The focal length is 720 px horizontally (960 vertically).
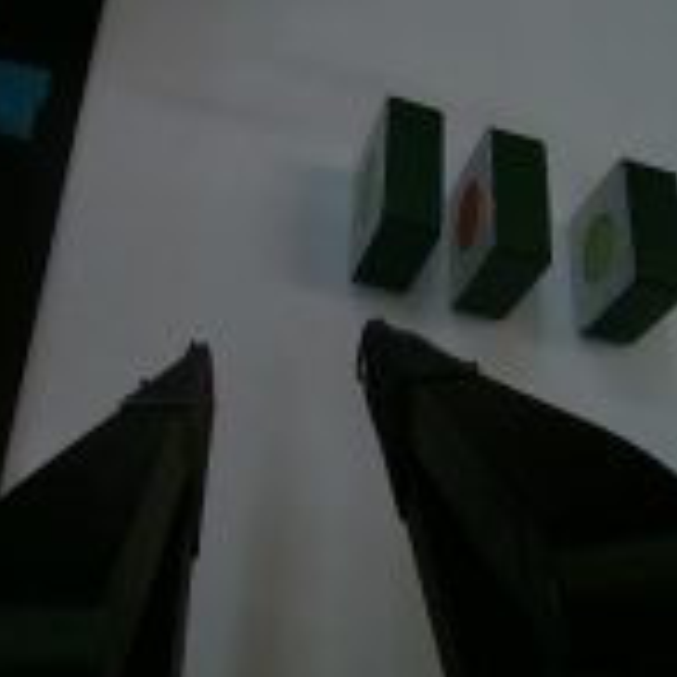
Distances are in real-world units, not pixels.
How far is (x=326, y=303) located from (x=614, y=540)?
162 mm

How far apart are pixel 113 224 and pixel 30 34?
6.5 centimetres

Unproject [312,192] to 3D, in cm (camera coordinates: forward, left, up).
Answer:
(24.5, 0.9, 3.8)

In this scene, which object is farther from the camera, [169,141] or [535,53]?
[535,53]

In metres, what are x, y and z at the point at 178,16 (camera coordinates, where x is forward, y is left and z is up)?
(0.253, 0.059, 0.089)

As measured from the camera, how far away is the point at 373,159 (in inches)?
9.04

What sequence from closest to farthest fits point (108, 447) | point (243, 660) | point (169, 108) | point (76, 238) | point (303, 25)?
point (108, 447), point (243, 660), point (76, 238), point (169, 108), point (303, 25)

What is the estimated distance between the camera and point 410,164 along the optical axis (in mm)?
216

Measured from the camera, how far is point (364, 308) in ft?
0.778

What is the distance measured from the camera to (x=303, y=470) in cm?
21.8

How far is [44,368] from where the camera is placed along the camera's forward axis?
0.207 m

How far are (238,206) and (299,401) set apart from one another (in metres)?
0.054

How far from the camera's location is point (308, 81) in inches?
10.15

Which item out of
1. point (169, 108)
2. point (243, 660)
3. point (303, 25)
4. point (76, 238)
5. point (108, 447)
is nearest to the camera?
point (108, 447)

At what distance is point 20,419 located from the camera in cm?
20.2

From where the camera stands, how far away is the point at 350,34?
10.55 inches

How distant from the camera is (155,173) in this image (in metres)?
0.233

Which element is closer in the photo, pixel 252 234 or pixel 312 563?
pixel 312 563

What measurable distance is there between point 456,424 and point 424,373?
0.059ft

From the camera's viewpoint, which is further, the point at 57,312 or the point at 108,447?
the point at 57,312

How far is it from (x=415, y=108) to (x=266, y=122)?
0.056 m

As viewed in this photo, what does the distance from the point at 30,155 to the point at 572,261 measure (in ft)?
0.619

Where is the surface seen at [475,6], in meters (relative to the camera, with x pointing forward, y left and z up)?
(0.286, -0.055, 0.100)
